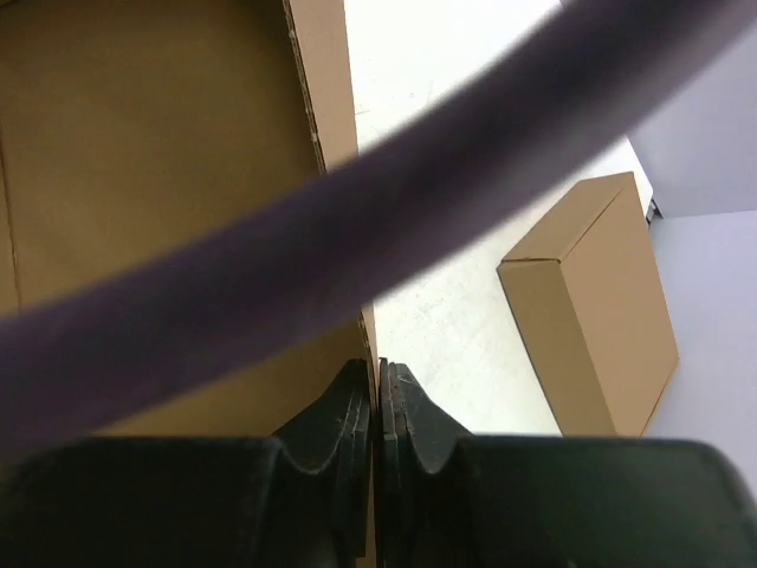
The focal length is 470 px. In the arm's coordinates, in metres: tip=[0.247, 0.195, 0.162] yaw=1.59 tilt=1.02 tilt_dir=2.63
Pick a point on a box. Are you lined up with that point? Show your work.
Box: at (580, 278)
Spot straight below the gripper: (197, 304)
Gap right in the picture ≈ 0.323 m
Gap up in the picture ≈ 0.011 m
Picture right, in the arm's axes = (cos(yaw), sin(yaw)) = (cos(1.59), sin(1.59)) = (-0.019, 1.000)
Picture up, in the arm's axes = (-sin(yaw), cos(yaw)) = (-1.000, -0.019)
Move = gap right × picture right + gap up × picture up = 0.323 × (-0.019, 1.000) + 0.011 × (-1.000, -0.019) = (-0.017, 0.323) m
Goal = tip + move = (0.247, 0.195) + (-0.017, 0.323) = (0.230, 0.518) m
Length of the move = √((-0.017)² + 0.323²) = 0.323 m
Lined up (within 0.02 m)? 0.323 ≥ 0.02, so no
